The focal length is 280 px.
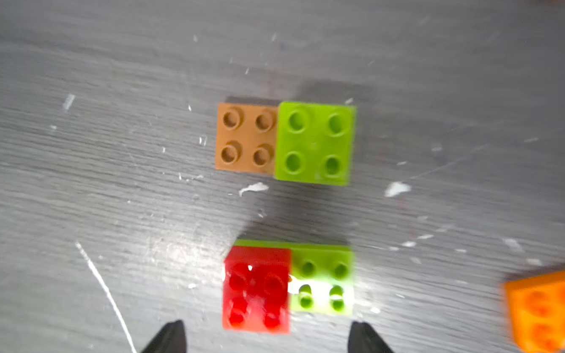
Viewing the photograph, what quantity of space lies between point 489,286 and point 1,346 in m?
0.286

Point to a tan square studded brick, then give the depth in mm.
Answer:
(246, 137), 140 mm

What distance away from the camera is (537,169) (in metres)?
0.141

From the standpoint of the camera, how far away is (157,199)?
157 millimetres

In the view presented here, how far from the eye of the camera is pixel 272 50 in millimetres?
145

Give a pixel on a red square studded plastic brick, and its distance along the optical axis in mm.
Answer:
(257, 291), 130 mm

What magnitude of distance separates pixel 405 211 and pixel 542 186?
6.6cm

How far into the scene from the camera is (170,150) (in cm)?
15.4

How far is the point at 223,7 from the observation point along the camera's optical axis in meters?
0.144

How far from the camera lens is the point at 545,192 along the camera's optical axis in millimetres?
142

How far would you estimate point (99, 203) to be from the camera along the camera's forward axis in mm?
160

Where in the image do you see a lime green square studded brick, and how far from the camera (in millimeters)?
(316, 143), 118 millimeters

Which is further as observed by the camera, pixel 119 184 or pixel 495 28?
pixel 119 184

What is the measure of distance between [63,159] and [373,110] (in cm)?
17.2

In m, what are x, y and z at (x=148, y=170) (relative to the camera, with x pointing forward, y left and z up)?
(0.156, 0.074, 0.003)

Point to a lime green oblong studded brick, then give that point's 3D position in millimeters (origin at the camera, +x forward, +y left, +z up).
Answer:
(323, 284), at (143, -21, -50)

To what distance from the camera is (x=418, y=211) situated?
5.82 inches

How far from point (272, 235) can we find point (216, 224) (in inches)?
1.23

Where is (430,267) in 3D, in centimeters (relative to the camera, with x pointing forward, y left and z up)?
(15.0, -7.7, -4.4)
